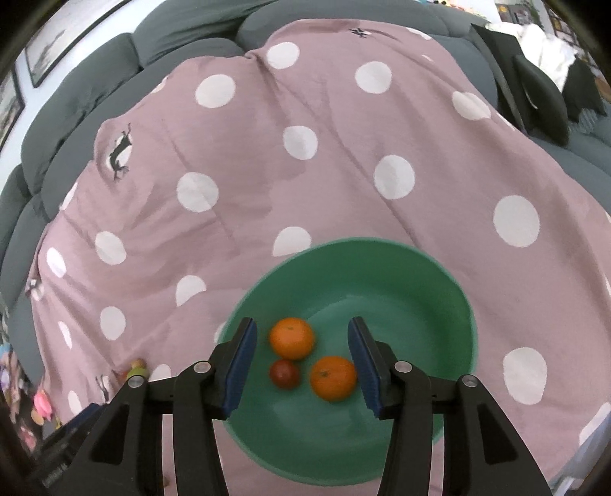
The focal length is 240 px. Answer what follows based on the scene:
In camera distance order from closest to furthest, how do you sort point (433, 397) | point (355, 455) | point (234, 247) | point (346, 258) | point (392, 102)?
point (433, 397) → point (355, 455) → point (346, 258) → point (392, 102) → point (234, 247)

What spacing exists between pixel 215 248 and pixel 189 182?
0.397 ft

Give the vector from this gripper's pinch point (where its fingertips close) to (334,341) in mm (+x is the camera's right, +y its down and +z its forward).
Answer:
(30, 45, 102)

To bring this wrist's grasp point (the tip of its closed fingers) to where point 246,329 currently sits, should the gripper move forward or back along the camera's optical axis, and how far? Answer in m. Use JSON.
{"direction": "back", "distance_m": 0.027}

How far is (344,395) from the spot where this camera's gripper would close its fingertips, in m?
0.091

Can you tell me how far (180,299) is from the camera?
0.384 metres

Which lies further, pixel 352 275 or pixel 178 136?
pixel 178 136

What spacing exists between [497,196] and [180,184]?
1.496 ft

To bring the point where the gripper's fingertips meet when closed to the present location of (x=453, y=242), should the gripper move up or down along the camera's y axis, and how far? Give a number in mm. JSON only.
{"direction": "up", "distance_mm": 61}

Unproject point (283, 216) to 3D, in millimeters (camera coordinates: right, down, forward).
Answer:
(-35, -75, 393)

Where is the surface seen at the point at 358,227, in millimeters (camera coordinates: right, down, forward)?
(81, -50, 344)

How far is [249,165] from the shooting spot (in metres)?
0.353

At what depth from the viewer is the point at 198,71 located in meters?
0.275

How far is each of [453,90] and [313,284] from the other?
0.365m

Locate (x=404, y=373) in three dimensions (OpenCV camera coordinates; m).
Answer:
(0.035, 0.040, 0.072)

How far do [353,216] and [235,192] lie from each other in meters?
0.191

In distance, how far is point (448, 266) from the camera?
25.4 centimetres

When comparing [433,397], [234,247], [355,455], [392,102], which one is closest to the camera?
[433,397]

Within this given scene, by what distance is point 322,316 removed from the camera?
9.82 inches

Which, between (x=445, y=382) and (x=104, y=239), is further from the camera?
(x=104, y=239)

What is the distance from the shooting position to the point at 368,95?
304 mm

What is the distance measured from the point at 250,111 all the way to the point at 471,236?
0.374 meters

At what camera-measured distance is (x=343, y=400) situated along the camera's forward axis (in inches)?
7.46

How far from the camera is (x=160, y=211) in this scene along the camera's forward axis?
1.062 feet

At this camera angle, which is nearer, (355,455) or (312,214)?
(355,455)

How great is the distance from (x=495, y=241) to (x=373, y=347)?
0.252m

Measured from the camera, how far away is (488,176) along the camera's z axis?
8.89 inches
